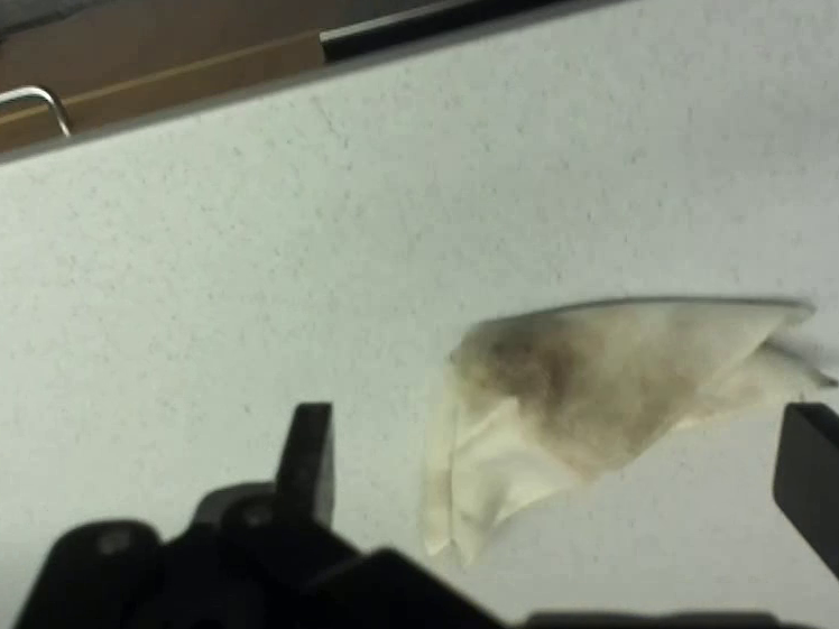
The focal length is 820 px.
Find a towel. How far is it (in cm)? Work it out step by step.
Pixel: (602, 379)
Opposite edges: (424, 466), (783, 298)
Apparent span = sqrt((783 - 424)**2 + (466 - 298)**2) = 396 px
Actual span ~ 22.2 cm
Depth = focal length * actual span / apparent span = 820 * 22.2 / 396 = 46.0 cm
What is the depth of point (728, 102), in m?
0.378
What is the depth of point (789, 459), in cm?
15.7
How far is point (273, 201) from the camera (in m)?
0.419
